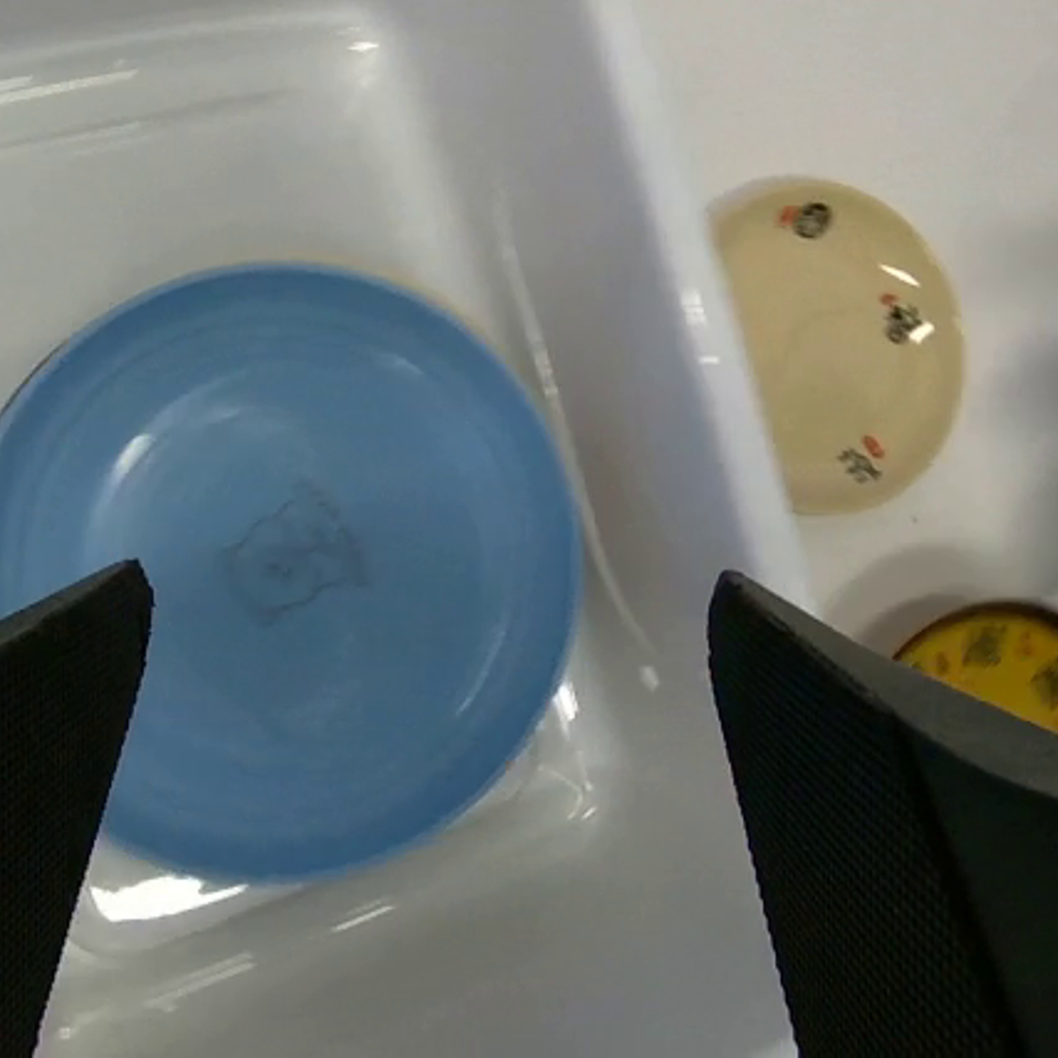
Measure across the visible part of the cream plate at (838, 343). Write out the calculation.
True size ≈ 15.1 cm
Opposite edges: (807, 179), (900, 492)
Apparent size = √((900 − 807)² + (492 − 179)²) = 327 px
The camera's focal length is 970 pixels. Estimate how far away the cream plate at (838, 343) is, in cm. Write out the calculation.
Distance = focal length × true size ÷ apparent size = 970 × 15.1 ÷ 327 = 44.8 cm
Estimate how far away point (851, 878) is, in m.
0.09
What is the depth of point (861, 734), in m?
0.09
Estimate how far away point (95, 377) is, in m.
0.30
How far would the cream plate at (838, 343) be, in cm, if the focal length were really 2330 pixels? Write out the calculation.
Distance = focal length × true size ÷ apparent size = 2330 × 15.1 ÷ 327 = 107.6 cm
